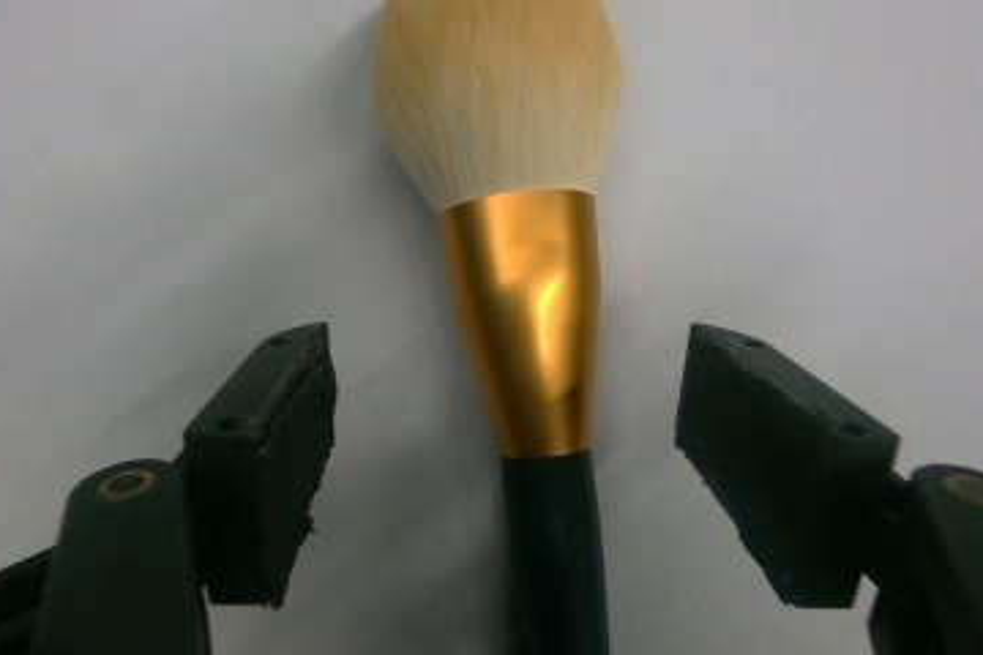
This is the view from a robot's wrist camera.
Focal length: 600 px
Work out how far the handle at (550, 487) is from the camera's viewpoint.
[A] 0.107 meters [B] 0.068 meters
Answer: A
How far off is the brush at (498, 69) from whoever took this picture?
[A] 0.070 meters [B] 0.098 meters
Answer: B
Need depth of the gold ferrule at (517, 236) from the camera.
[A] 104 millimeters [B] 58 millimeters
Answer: A
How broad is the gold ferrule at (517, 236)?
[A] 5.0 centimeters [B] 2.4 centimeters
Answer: B
